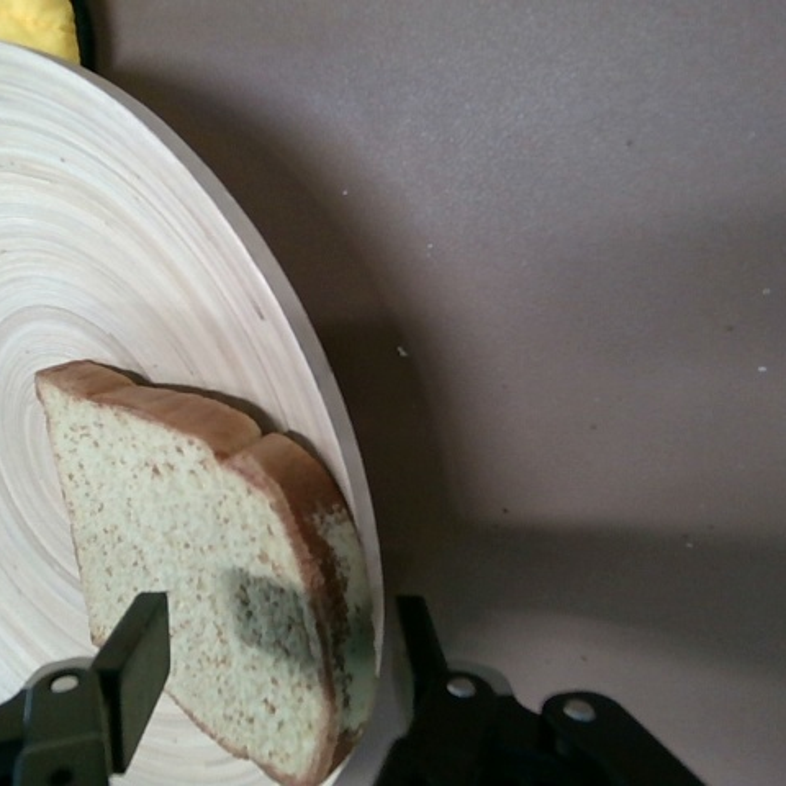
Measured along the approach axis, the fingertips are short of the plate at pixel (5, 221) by 84 mm.
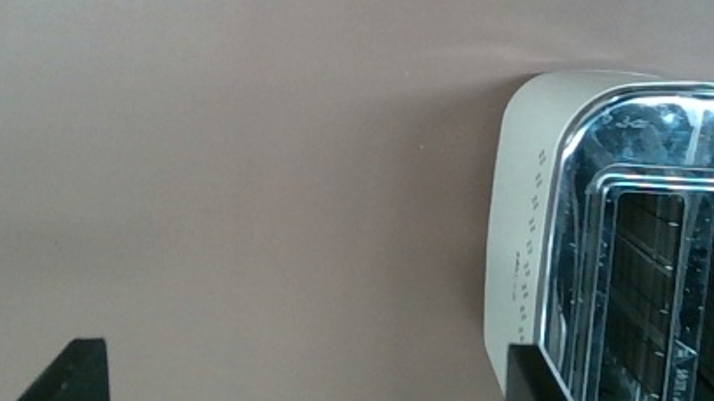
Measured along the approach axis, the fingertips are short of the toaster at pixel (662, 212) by 209 mm.
